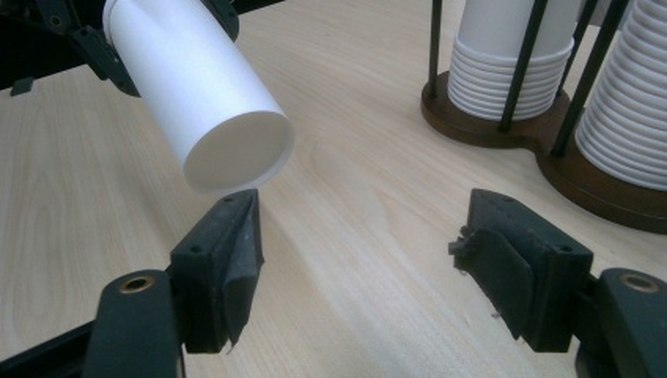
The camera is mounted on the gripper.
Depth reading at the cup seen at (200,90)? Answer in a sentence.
Its depth is about 0.139 meters.

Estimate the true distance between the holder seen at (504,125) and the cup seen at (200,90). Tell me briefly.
Just about 0.195 meters.

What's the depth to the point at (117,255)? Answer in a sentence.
I'd say 0.209 meters.

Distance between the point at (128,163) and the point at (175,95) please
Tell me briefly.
Somewhere around 0.169 meters.

